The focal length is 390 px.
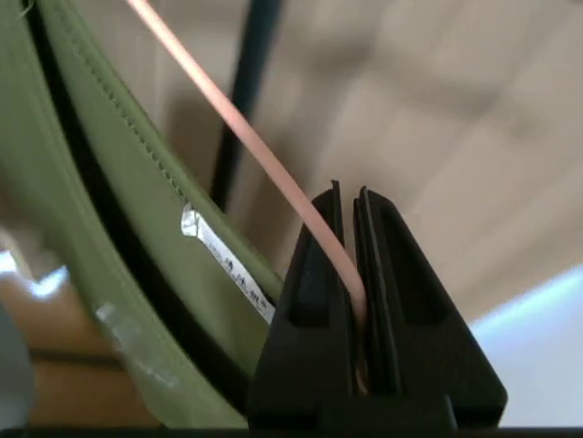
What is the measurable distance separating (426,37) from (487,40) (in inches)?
3.00

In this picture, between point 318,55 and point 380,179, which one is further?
point 380,179

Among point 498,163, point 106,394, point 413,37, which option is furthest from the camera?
point 106,394

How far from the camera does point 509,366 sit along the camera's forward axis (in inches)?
36.06

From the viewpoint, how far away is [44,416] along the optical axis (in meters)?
0.88

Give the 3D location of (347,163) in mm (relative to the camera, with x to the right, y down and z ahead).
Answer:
(96, -93, 657)

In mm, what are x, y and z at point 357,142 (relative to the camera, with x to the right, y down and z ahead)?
(104, -119, 612)

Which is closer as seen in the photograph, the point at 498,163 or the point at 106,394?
the point at 498,163

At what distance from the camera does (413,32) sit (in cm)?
44.6

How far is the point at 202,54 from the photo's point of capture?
1.579 feet

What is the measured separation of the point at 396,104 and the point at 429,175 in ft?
0.63

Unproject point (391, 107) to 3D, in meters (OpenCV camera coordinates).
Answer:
(0.142, -0.157, 0.548)

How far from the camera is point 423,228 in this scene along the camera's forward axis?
0.83m

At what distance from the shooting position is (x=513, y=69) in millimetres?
487

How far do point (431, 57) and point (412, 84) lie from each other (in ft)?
0.14

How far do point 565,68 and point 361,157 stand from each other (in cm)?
30.4

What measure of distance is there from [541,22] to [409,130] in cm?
21.2

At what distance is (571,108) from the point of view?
54.5cm

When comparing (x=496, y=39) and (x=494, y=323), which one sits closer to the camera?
(x=496, y=39)

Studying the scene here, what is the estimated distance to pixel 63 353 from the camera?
3.106 ft

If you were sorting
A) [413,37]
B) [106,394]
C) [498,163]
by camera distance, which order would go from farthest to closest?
[106,394]
[498,163]
[413,37]

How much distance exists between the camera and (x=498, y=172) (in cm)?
67.3

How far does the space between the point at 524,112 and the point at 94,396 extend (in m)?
1.03
